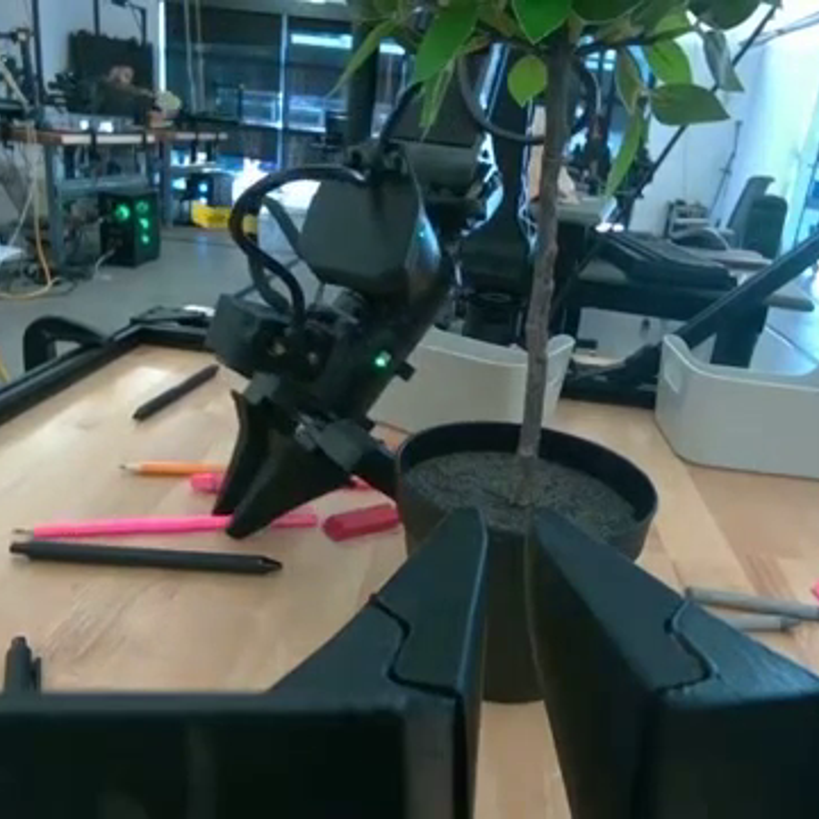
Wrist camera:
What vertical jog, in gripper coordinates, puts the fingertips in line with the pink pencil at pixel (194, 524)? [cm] Down: 16.4 cm
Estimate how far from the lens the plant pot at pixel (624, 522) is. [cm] About 33.3 cm
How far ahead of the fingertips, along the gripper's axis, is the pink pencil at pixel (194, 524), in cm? About 31.1 cm
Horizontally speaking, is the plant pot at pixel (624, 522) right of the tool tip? Yes
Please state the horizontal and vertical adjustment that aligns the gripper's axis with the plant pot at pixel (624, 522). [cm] Right: 7.2 cm and down: 10.3 cm
